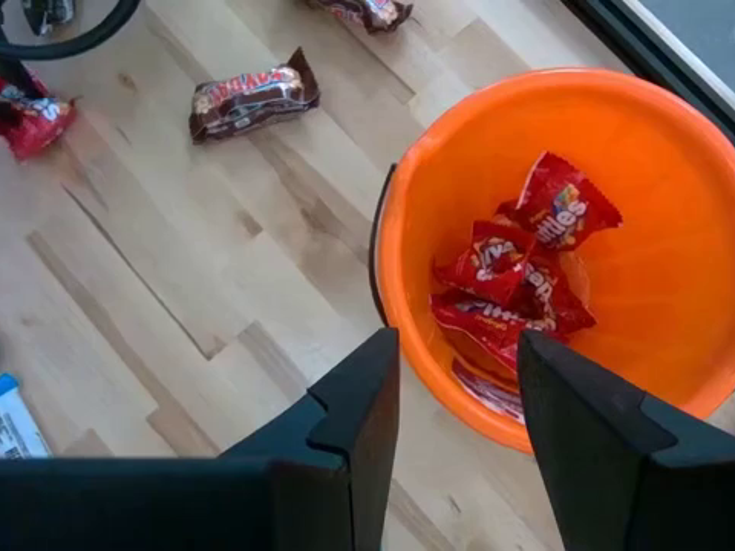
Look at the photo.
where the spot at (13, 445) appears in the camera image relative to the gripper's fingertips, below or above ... Below
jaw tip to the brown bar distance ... 11.4in
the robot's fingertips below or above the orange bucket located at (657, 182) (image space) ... Below
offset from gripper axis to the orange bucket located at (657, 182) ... Right by 4.2in, up by 0.4in
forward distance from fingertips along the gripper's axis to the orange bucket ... 6.1in
